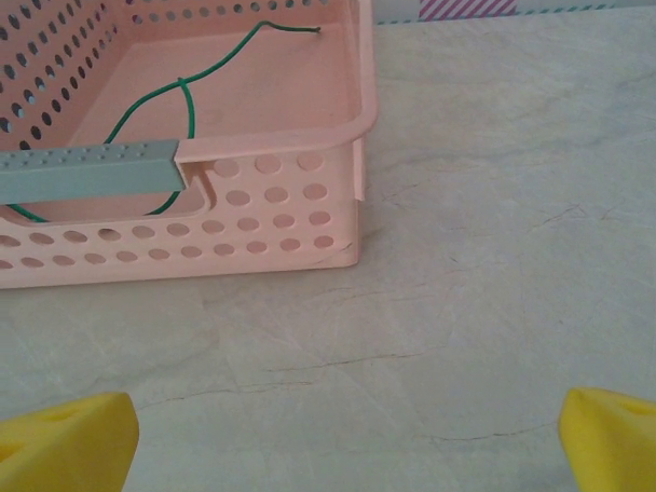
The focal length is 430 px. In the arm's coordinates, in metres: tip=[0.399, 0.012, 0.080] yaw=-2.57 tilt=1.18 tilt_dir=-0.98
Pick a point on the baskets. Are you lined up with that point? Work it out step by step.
Baskets: at (281, 138)
Going straight down, the gripper lands at: (359, 487)
Offset right in the image ≈ -0.018 m
Offset up in the image ≈ 0.078 m
Image right, in the arm's axes = (cos(yaw), sin(yaw)) = (cos(-2.57), sin(-2.57)) = (-0.841, -0.541)
Image up, in the arm's axes = (-sin(yaw), cos(yaw)) = (0.541, -0.841)
Move = offset right × image right + offset up × image up = -0.018 × (-0.841, -0.541) + 0.078 × (0.541, -0.841) = (0.057, -0.056) m
New position = tip + move = (0.399, 0.012) + (0.057, -0.056) = (0.456, -0.044) m
Distance to move = √(0.057² + (-0.056)²) = 0.080 m
Lined up (within 0.02 m)? 0.080 ≥ 0.02, so no
